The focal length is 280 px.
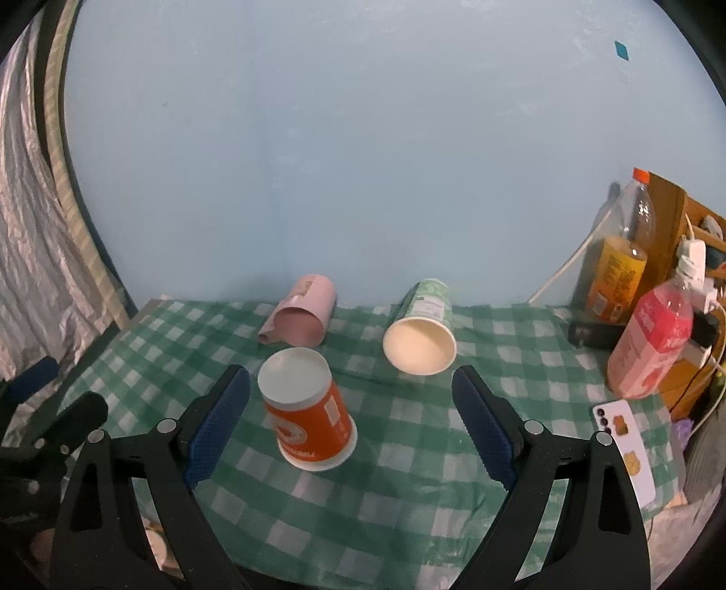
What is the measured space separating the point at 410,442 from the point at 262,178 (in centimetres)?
39.6

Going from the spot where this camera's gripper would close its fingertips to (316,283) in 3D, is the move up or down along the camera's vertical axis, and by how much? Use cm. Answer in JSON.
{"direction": "up", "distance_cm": 5.3}

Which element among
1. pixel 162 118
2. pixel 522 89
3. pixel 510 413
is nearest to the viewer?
pixel 510 413

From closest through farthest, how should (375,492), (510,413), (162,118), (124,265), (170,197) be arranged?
(510,413)
(375,492)
(162,118)
(170,197)
(124,265)

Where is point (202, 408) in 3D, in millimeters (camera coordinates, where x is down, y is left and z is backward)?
(37, 49, -77)

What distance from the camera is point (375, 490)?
21.6 cm

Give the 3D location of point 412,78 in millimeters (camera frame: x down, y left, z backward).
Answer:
(-268, -74, -265)

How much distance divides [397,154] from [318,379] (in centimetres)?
28.8

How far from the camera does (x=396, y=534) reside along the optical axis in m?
0.176

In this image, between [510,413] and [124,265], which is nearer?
[510,413]

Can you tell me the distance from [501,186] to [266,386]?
370 millimetres

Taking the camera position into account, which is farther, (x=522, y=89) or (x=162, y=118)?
(x=162, y=118)

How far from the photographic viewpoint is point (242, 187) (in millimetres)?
385

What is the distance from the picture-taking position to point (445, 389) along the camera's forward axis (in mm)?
309

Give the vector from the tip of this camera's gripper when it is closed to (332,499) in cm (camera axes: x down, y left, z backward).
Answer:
(15.5, 2.0, -8.3)

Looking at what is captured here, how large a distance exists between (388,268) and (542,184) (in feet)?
0.886

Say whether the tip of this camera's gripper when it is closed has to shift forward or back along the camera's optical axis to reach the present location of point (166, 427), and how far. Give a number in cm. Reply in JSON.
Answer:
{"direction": "back", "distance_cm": 6.3}

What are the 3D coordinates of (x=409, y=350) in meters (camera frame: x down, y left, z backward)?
(0.072, -0.075, -0.355)

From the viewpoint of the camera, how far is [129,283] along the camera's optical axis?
1.824 feet

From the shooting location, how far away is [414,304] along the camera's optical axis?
33.3 cm

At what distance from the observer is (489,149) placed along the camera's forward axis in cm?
30.0

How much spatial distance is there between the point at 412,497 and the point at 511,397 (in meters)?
0.166

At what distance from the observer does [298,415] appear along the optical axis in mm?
197

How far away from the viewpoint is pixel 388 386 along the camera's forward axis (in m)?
0.323

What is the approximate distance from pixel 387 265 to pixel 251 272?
236mm

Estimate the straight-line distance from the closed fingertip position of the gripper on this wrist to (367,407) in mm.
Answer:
195

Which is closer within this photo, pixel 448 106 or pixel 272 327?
pixel 448 106
